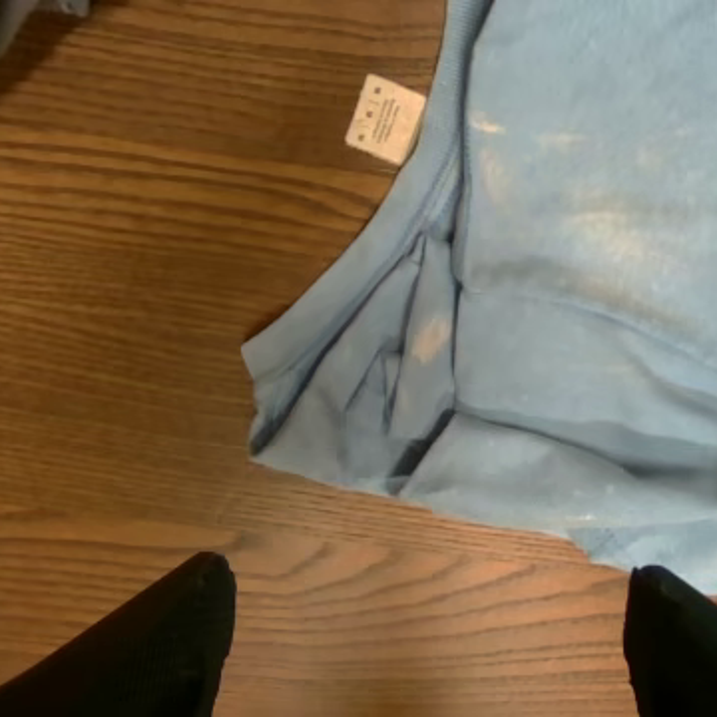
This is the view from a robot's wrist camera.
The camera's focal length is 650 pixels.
To reach the small white tag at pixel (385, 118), which way would the fabric at pixel (674, 339) need to slide across the image, right or left? -> left
With respect to the picture, does the fabric at pixel (674, 339) head down or up to reach the small white tag? -> up
